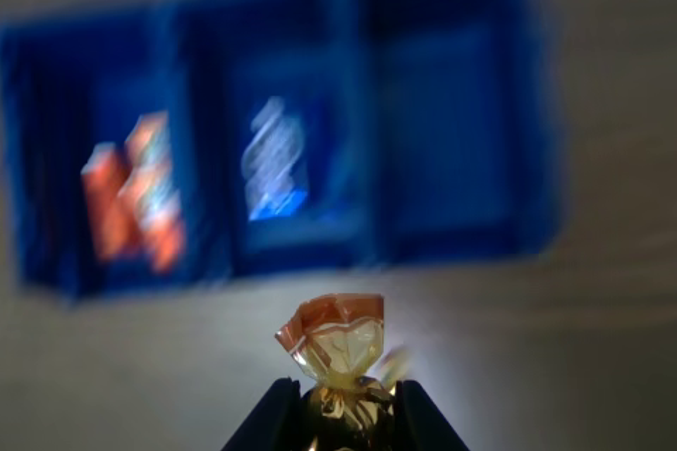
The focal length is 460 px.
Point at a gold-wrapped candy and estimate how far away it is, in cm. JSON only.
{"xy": [332, 336], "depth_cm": 8.1}
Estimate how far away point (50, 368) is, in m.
0.335
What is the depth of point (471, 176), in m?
0.314
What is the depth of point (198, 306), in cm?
32.8
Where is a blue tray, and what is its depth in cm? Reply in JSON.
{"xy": [397, 62], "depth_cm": 31.7}
